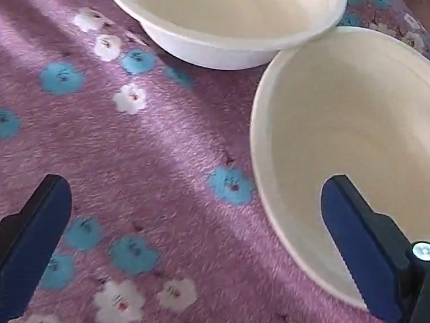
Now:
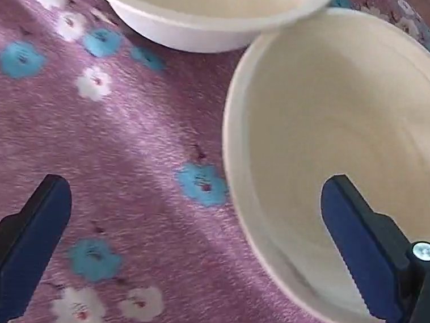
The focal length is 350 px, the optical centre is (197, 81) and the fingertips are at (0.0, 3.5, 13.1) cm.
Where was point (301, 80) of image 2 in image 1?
[316, 93]
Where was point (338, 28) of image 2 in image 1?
[349, 45]
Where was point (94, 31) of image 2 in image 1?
[130, 52]
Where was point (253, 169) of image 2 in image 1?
[276, 171]
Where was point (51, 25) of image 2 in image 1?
[88, 46]
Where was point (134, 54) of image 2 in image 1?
[167, 72]
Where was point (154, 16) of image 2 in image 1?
[182, 37]
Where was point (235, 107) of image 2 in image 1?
[259, 117]
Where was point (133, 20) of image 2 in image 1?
[164, 41]
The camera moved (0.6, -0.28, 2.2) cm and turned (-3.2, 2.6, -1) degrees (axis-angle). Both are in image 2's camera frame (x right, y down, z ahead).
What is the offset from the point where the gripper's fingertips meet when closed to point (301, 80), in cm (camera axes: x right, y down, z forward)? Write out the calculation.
In image 1: (316, 93)
Lens distortion: small
With the camera's turn undone = (316, 93) rotated by (3.2, -2.6, 1) degrees = (298, 75)
Disparity in y = 75 − 80 = -5 px, too small to triangulate
Depth by eye ≈ 16.8 cm
Right of the camera ≈ 5.2 cm
Down from the camera ≈ -0.1 cm
Offset = (right, down, depth) − fingertips = (5.2, -0.1, 16.8) − (0.0, 3.5, 13.1) = (5.2, -3.6, 3.7) cm
Between the fingers? no
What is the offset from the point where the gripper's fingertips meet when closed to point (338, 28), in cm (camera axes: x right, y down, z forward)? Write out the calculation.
In image 1: (349, 45)
Lens distortion: too large to triangulate
Depth by eye ≈ 16.7 cm
Right of the camera ≈ 7.2 cm
Down from the camera ≈ -2.7 cm
Offset = (right, down, depth) − fingertips = (7.2, -2.7, 16.7) − (0.0, 3.5, 13.1) = (7.2, -6.2, 3.6) cm
Between the fingers? no
